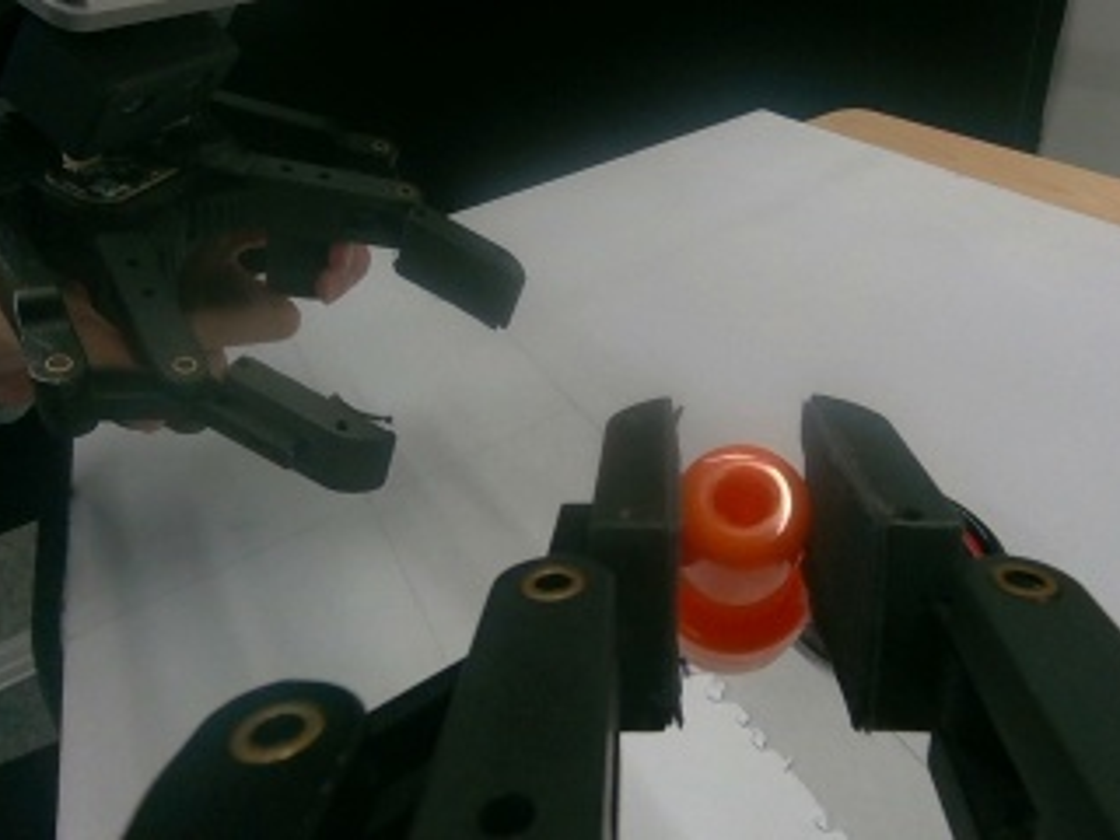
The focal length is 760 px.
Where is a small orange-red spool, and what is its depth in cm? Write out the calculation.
Pixel: (743, 495)
Endpoints: (741, 671), (748, 447)
Apparent size = √((748 - 741)² + (671 - 447)²) = 224 px
True size ≈ 2.9 cm
Distance from the camera = focal length × true size / apparent size = 760 × 2.9 / 224 = 9.8 cm
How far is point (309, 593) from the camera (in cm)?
26.5
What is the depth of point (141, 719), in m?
0.232
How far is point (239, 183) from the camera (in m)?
0.208
